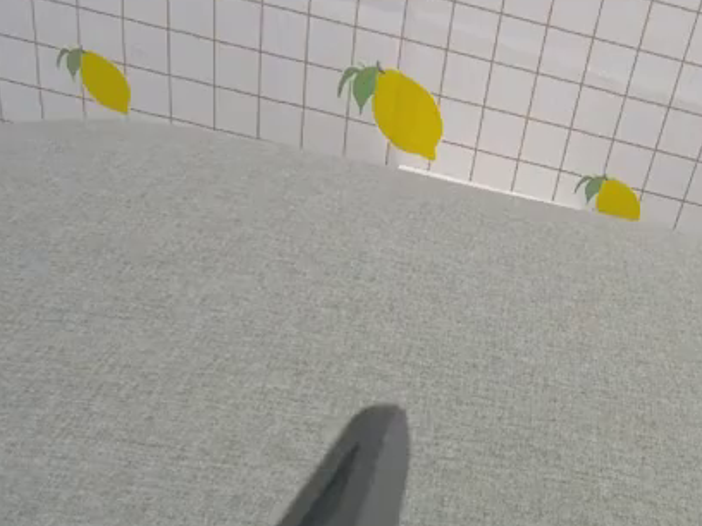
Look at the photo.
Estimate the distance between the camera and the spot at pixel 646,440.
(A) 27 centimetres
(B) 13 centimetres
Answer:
A
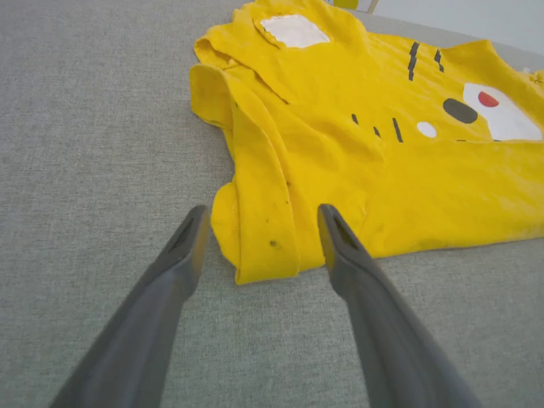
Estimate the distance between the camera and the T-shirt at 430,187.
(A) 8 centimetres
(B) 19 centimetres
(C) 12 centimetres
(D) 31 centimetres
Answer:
B
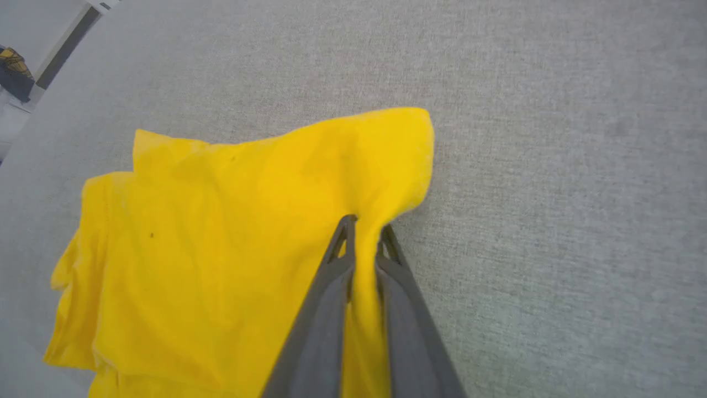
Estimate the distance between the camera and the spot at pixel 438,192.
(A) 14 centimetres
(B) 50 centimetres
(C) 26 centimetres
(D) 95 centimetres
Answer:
A
